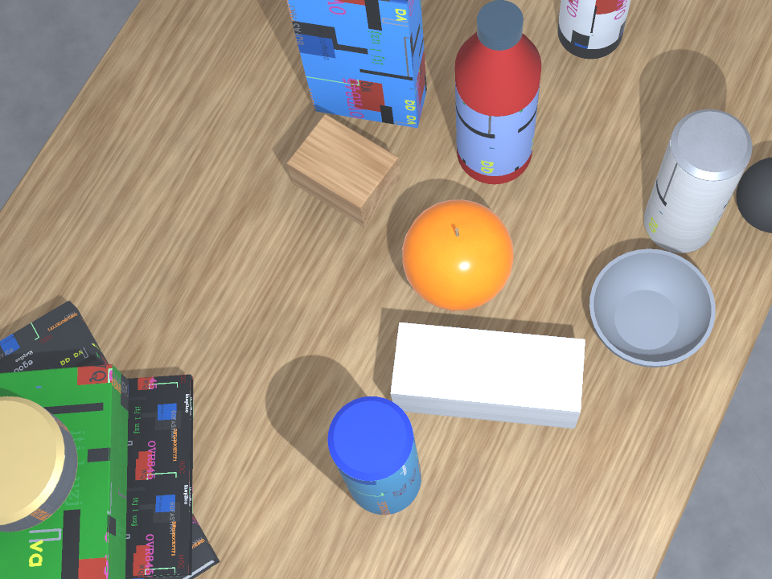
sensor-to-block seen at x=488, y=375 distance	80.5 centimetres.
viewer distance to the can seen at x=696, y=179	76.0 centimetres.
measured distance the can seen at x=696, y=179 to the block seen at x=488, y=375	19.3 centimetres.
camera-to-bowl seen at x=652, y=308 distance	86.0 centimetres.
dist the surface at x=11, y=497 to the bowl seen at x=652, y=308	46.9 centimetres.
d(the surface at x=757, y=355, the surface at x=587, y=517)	77.1 centimetres.
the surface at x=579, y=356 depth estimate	80.5 centimetres.
